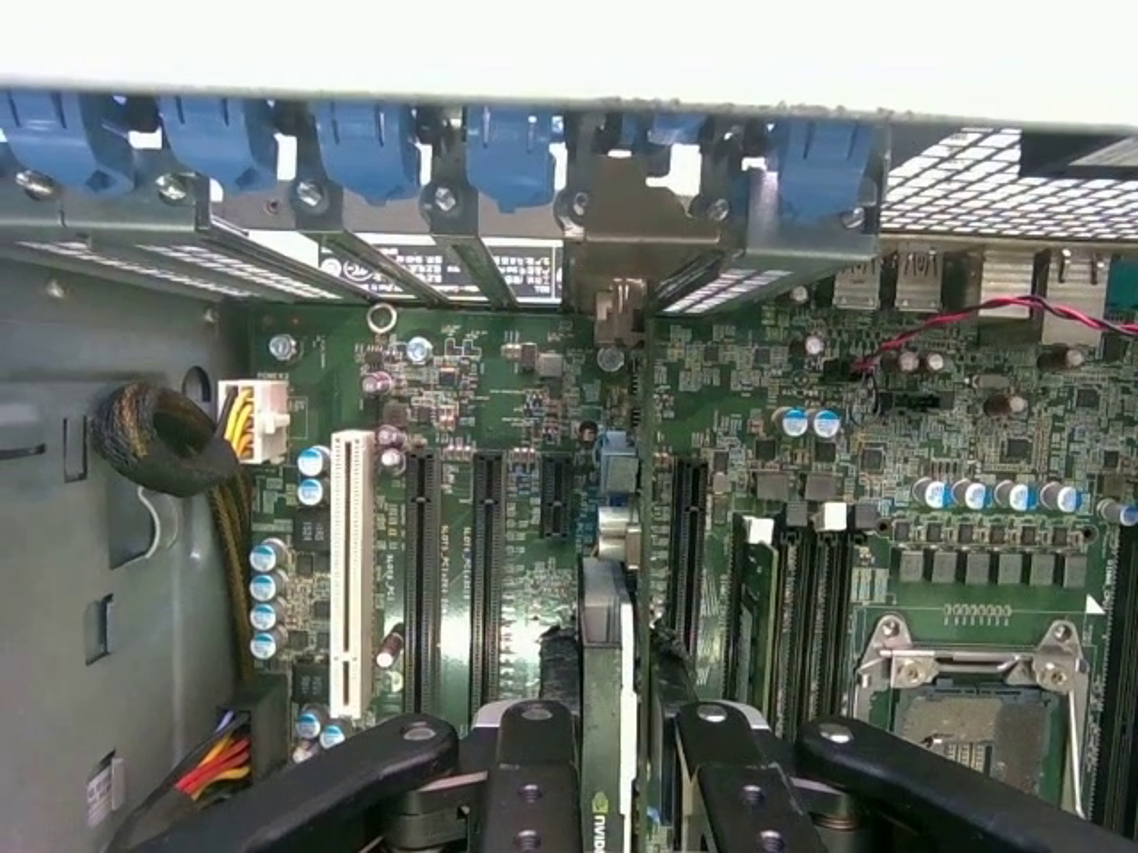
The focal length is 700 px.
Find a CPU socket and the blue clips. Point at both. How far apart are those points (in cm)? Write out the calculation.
CPU socket: at (969, 702), depth ~ 22.2 cm
Blue clips: at (374, 143), depth ~ 9.0 cm
Gap across the image ~ 19.8 cm
Depth gap = 22.2 - 9.0 = 13.2 cm
Straight-line distance = sqrt(gap across the image**2 + depth gap**2) = sqrt(19.8**2 + 13.2**2) = 23.8 cm
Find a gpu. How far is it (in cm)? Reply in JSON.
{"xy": [605, 669], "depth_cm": 13.0}
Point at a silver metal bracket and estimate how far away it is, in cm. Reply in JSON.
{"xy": [625, 231], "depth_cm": 10.4}
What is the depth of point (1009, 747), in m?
0.224
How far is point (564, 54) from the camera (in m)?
0.063
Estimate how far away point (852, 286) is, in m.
0.198
